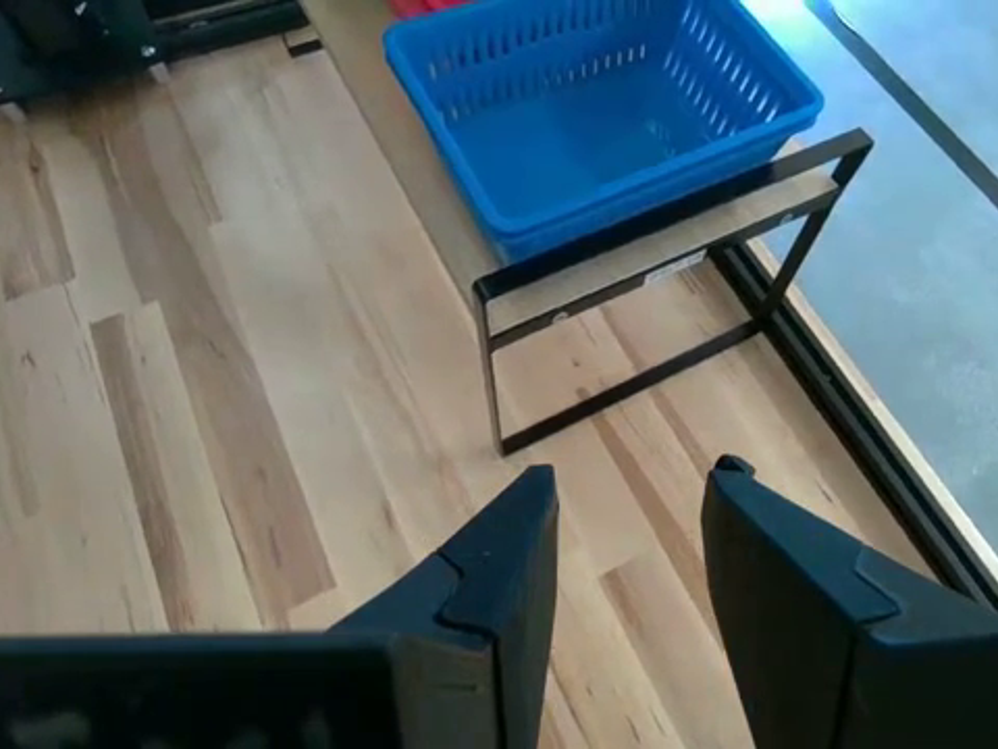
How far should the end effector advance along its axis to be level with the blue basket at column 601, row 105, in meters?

around 0.277 meters

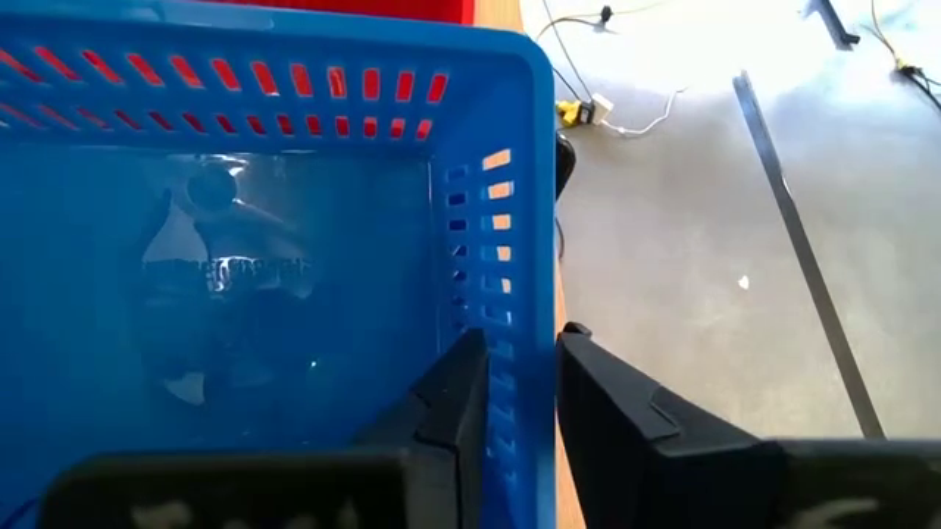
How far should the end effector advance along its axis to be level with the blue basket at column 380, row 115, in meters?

around 0.046 meters

